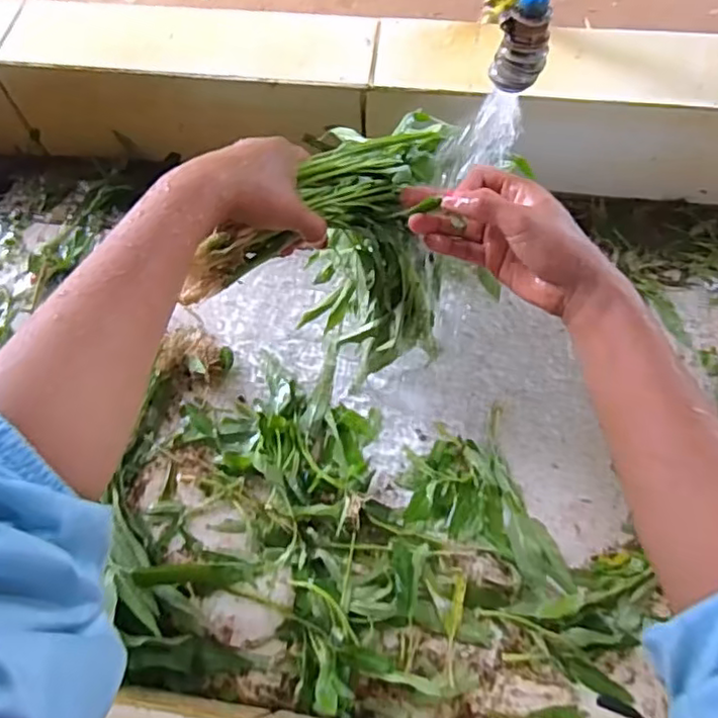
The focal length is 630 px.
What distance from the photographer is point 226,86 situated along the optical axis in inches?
23.64

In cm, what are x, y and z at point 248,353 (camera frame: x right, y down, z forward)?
(-10.9, -1.1, 61.5)

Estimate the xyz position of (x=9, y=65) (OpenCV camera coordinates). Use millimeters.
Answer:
(-363, -303, 590)

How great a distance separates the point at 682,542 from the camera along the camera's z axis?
0.363m

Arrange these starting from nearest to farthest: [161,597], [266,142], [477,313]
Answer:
[266,142] → [161,597] → [477,313]

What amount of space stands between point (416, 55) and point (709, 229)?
351 mm

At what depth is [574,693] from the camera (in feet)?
1.673

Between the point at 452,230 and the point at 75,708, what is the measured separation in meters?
0.336

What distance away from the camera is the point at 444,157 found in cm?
43.3

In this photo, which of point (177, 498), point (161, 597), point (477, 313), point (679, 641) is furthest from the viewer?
point (477, 313)

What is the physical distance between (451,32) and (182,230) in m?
0.406

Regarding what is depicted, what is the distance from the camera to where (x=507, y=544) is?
548mm

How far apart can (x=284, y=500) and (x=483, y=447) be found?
0.177 metres

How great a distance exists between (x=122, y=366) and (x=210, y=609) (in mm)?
294

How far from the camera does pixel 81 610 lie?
26.1 cm

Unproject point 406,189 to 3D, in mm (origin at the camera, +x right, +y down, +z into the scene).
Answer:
(34, -129, 457)

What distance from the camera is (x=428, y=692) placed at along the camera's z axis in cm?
50.0

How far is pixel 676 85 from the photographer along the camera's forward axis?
1.884ft

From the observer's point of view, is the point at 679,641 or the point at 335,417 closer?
the point at 679,641

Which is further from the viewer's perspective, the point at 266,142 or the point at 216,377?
the point at 216,377

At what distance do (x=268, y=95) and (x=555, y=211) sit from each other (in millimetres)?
326

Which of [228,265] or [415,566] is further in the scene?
[415,566]

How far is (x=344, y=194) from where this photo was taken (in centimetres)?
43.7
